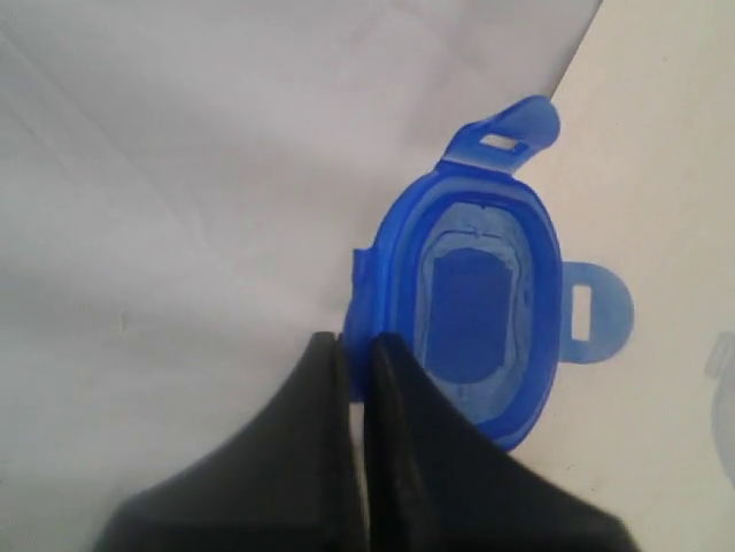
Taking depth into account, what's the distance between point (110,20) and point (408,121) in mm?
Answer: around 230 millimeters
From where this photo was taken, how far away is point (649,276) in mm?
Answer: around 380 millimeters
Depth estimate for point (260,313), please. (Unit: mm)
Answer: around 472 millimeters
Compute the norm of the vector from point (77,401) to point (649,276). (Unit: mm)
Answer: around 424 millimeters
